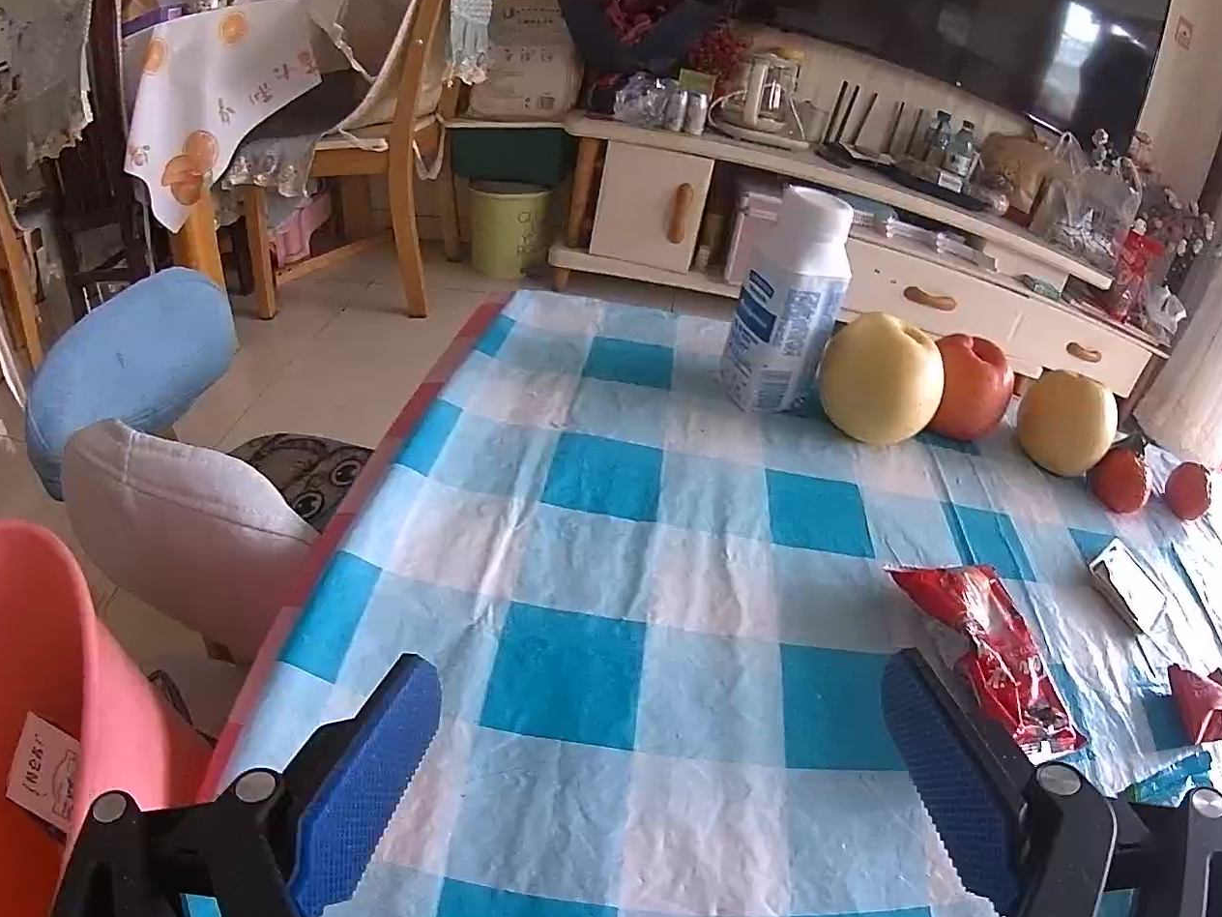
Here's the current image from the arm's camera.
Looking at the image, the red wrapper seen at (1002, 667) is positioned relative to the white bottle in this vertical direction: down.
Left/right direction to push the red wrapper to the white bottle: left.
